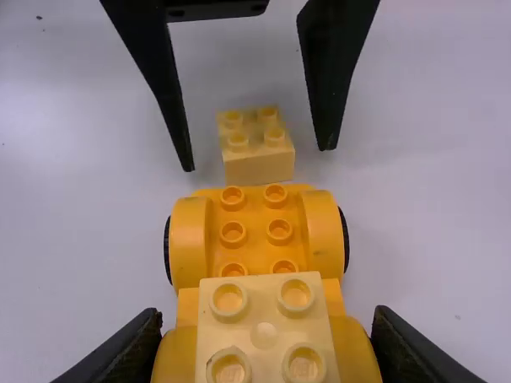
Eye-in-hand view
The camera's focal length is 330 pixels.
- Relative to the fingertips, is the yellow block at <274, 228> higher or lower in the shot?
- Higher
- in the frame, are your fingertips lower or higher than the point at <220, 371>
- Higher
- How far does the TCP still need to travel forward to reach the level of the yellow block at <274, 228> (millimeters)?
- 33 mm
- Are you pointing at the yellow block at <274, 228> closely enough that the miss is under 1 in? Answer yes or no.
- Yes
